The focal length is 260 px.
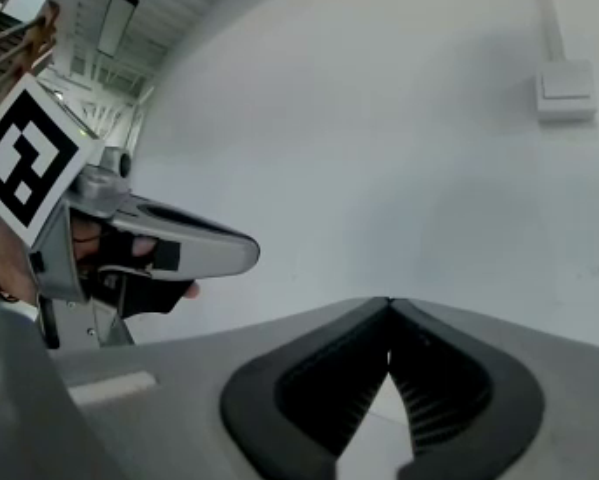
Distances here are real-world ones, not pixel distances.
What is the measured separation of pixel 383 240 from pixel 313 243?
174mm

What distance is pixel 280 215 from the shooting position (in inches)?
26.51

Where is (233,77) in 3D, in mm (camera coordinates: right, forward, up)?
(-313, 994, 640)

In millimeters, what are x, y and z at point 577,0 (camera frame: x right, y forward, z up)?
(432, 148, 381)

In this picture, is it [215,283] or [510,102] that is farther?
[215,283]

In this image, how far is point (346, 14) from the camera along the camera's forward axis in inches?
21.58

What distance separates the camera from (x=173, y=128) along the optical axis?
5.003 feet

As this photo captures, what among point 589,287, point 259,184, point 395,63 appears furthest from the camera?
point 259,184

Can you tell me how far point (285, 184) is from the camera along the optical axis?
666 millimetres

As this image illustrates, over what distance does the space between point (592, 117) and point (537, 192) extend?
0.476 ft

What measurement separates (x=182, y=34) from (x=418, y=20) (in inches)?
102.90

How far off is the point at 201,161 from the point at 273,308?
70.9 centimetres

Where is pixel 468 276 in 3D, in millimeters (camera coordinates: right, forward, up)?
(242, 343, -67)

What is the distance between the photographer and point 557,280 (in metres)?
0.247

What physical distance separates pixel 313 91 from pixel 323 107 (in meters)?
0.076

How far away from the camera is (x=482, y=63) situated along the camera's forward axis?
30.0cm

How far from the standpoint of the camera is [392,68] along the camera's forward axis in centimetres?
43.9

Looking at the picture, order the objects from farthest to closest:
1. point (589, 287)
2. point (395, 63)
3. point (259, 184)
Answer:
point (259, 184)
point (395, 63)
point (589, 287)

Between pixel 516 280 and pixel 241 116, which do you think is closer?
pixel 516 280

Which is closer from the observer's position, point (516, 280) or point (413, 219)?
point (516, 280)

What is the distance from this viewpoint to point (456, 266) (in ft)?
1.172

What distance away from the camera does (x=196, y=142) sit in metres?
1.175

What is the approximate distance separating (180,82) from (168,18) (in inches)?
36.79
